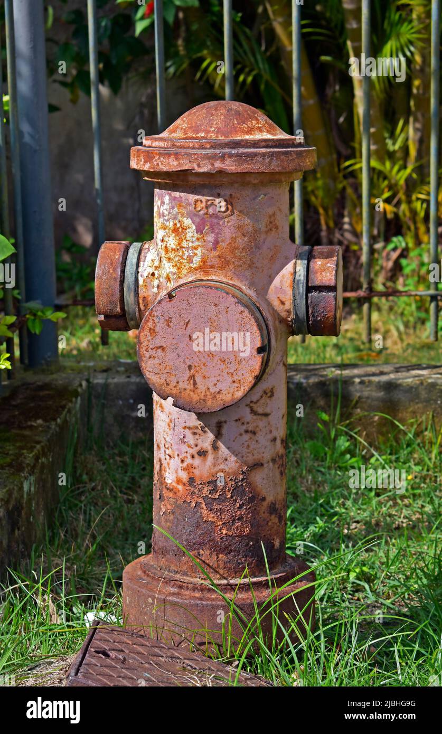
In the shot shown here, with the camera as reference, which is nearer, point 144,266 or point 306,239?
point 144,266

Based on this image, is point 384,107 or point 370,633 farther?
point 384,107

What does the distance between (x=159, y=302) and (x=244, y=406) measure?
0.32 m

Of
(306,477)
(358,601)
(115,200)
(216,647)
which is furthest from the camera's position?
(115,200)

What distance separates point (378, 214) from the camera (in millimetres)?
4754

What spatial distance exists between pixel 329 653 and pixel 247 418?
62 cm

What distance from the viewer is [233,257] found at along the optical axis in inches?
82.0

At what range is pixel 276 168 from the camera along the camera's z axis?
6.68 ft

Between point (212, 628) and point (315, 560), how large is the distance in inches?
24.3

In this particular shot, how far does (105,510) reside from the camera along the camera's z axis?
2883mm

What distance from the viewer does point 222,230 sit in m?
2.07

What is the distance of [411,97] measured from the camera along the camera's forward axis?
4672 mm

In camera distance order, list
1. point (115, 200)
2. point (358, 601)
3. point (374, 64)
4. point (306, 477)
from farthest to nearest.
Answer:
point (115, 200), point (374, 64), point (306, 477), point (358, 601)

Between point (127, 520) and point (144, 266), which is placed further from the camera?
point (127, 520)

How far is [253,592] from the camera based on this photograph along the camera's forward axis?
2158 mm

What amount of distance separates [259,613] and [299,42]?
205 cm

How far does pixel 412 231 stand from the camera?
15.3ft

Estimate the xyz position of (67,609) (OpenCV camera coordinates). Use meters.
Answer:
(-0.42, 0.66, 2.39)

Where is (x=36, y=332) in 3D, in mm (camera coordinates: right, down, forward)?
(-649, -120, 3094)

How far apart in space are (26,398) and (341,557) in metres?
1.30

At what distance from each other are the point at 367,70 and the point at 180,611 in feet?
6.80

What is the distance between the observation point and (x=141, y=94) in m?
5.21
